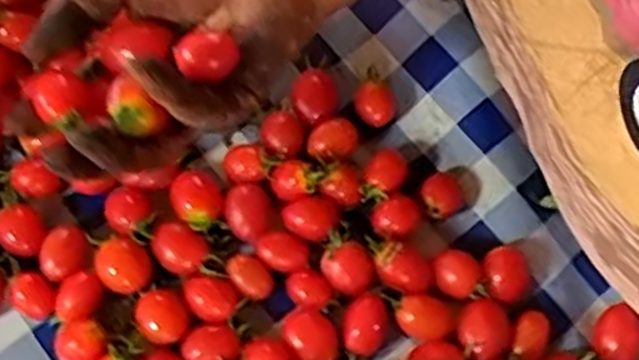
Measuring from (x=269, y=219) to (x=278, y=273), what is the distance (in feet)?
0.094

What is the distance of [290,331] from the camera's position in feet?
1.339

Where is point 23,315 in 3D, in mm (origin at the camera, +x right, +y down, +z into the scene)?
(-146, 67, 413)

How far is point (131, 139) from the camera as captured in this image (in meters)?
0.335

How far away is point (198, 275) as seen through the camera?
16.35 inches

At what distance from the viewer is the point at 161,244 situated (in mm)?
417

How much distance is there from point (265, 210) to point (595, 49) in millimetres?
220

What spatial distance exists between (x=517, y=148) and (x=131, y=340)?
22.8 cm

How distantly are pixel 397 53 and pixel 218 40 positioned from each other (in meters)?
0.165

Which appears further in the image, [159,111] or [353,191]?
[353,191]

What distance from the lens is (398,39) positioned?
48.1 centimetres

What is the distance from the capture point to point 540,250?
44.0cm

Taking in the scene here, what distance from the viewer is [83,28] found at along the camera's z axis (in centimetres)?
35.8

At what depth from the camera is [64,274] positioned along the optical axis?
418mm

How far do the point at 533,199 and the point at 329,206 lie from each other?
0.371 ft

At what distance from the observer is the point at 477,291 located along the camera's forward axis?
0.417m

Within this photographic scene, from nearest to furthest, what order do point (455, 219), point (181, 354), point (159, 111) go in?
point (159, 111) → point (181, 354) → point (455, 219)

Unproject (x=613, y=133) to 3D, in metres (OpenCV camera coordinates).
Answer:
(0.089, -0.014, 0.249)

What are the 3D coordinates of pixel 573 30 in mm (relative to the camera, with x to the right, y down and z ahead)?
(81, -48, 262)

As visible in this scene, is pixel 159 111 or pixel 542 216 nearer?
pixel 159 111

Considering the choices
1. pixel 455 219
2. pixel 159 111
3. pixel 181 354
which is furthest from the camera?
pixel 455 219

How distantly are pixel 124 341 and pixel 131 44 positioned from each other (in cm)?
14.5

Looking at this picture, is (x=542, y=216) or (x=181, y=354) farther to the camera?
(x=542, y=216)
